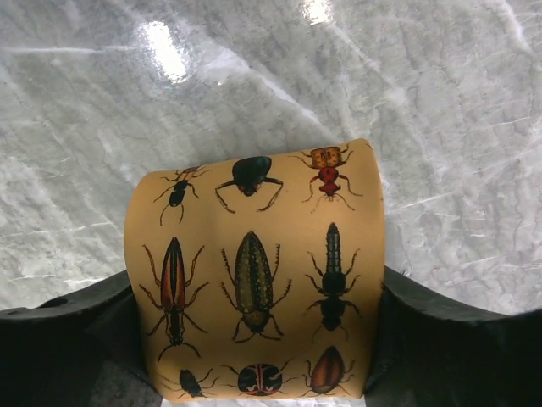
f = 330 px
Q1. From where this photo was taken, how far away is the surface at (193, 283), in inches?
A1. 3.5 inches

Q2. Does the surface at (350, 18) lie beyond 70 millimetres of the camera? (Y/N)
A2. Y

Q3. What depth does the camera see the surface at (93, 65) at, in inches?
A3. 4.9 inches

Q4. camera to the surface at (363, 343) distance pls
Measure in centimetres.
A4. 9.1 centimetres

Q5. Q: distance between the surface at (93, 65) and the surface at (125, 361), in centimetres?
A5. 10.6 centimetres

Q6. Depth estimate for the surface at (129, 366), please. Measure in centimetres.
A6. 8.2 centimetres

